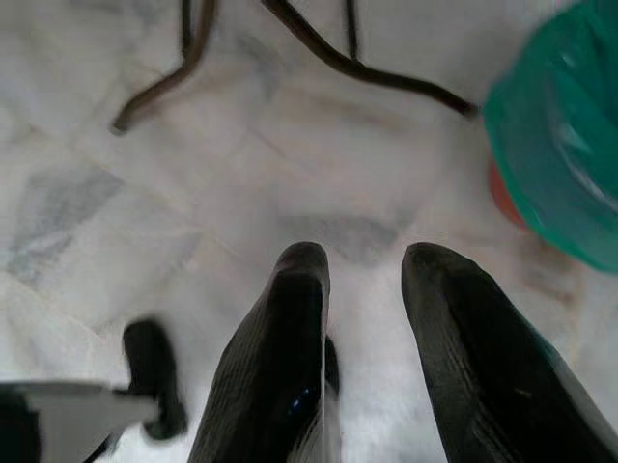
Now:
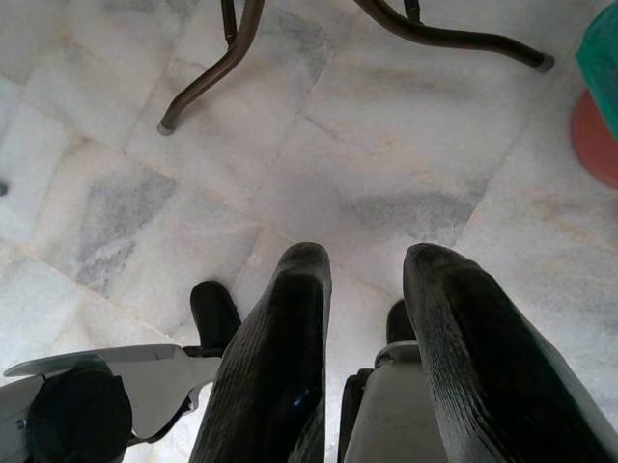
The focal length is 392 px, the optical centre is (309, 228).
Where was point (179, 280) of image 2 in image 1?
[113, 277]
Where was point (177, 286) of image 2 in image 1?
[110, 284]
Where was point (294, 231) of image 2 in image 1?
[232, 240]
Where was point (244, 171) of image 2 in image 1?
[191, 178]
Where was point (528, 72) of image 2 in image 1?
[458, 118]
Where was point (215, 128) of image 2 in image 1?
[167, 134]
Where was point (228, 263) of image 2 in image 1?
[165, 266]
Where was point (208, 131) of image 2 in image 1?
[159, 136]
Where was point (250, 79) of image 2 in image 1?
[206, 92]
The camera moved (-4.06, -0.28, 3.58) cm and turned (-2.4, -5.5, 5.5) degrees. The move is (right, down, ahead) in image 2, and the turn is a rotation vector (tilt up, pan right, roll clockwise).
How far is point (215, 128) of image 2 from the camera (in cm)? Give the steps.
In image 1: (167, 134)
Lens distortion: small
With the camera's turn undone = (167, 134) rotated by (2.4, 5.5, -5.5) degrees = (198, 132)
Disparity in x = 198 - 215 = -17 px
Pixels from centre = 198 - 309 = -111 px
Depth = (focal length · move right - pixels from centre · move ahead) / disparity = (392 · (-4.06) - (-111) · 3.58) / (-17) = (-1591.52 - (-397.38)) / (-17) = -1194.14 / (-17) = 70.2 cm
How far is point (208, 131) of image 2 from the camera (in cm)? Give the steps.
In image 1: (159, 136)
Lens distortion: small
With the camera's turn undone = (159, 136) rotated by (2.4, 5.5, -5.5) degrees = (191, 135)
Disparity in x = 191 - 208 = -17 px
Pixels from centre = 191 - 309 = -118 px
Depth = (focal length · move right - pixels from centre · move ahead) / disparity = (392 · (-4.06) - (-118) · 3.58) / (-17) = (-1591.52 - (-422.44)) / (-17) = -1169.08 / (-17) = 68.8 cm
